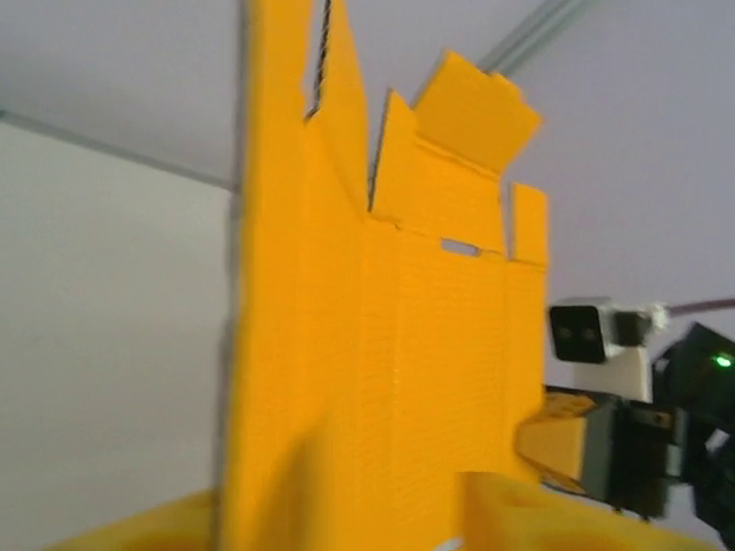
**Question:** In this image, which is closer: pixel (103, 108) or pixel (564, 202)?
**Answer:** Comparing pixel (103, 108) with pixel (564, 202), the nearer to the camera is pixel (103, 108).

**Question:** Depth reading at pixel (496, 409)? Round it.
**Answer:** Pixel (496, 409) is at a depth of 10 inches.

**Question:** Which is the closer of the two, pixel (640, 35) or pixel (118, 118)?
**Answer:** Between pixel (640, 35) and pixel (118, 118), the one closer to the camera is pixel (118, 118).

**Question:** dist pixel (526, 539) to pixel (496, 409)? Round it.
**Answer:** Pixel (526, 539) and pixel (496, 409) are 8 inches apart.

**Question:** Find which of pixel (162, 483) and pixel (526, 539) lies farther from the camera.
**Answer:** Given pixel (162, 483) and pixel (526, 539), the farther one from the lens is pixel (162, 483).

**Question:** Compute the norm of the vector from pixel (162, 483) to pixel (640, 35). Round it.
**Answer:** From pixel (162, 483) to pixel (640, 35) it is 31 inches.

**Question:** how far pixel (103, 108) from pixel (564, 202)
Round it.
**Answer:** distance from pixel (103, 108) to pixel (564, 202) is roughly 24 inches

